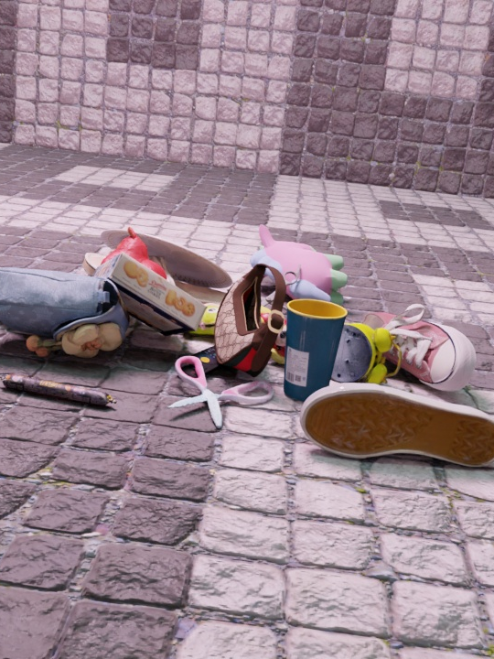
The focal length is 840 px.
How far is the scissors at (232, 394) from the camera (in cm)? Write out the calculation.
Edge pixels: (175, 361), (272, 398)
Actual size across the view: about 13.2 cm
Size in the image = sqrt((272 - 175)^2 + (398 - 361)^2) = 104 px
Depth = focal length * actual size / size in the image = 840 * 13.2 / 104 = 106.6 cm
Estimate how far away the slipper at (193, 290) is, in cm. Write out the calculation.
Edge pixels: (83, 259), (223, 295)
Actual size across the view: about 24.2 cm
Size in the image = sqrt((223 - 83)^2 + (295 - 259)^2) = 145 px
Depth = focal length * actual size / size in the image = 840 * 24.2 / 145 = 140.2 cm
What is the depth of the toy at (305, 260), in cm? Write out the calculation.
Edge pixels: (249, 260), (343, 298)
Actual size across the view: about 18.5 cm
Size in the image = sqrt((343 - 249)^2 + (298 - 260)^2) = 101 px
Depth = focal length * actual size / size in the image = 840 * 18.5 / 101 = 153.9 cm
